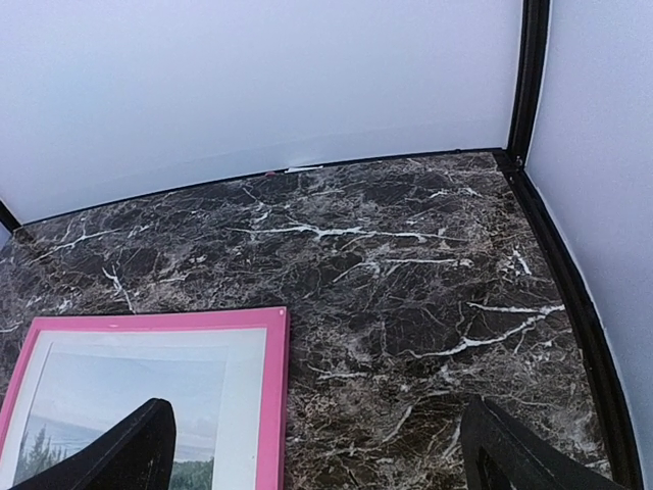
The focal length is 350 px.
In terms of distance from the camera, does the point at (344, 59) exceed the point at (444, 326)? yes
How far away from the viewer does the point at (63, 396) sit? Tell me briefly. Maybe 13.5 inches.
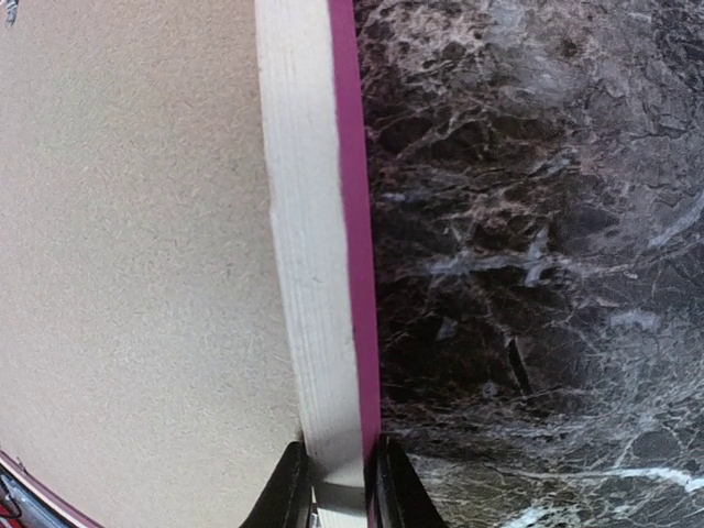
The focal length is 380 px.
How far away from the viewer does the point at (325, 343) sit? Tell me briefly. Maybe 2.9 inches.
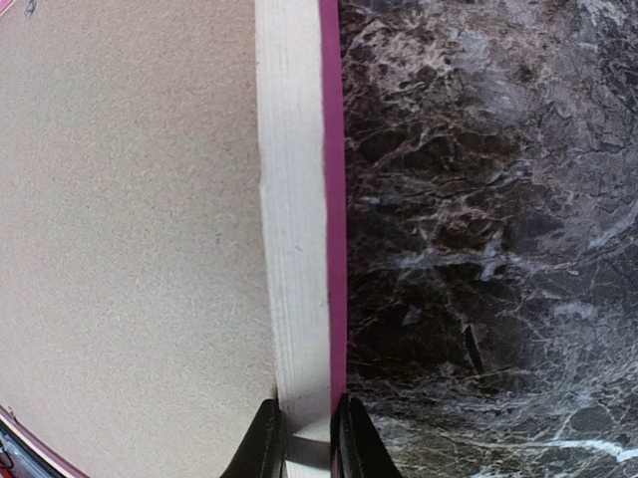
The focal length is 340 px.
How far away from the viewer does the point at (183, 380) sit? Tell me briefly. Maybe 4.4 inches.
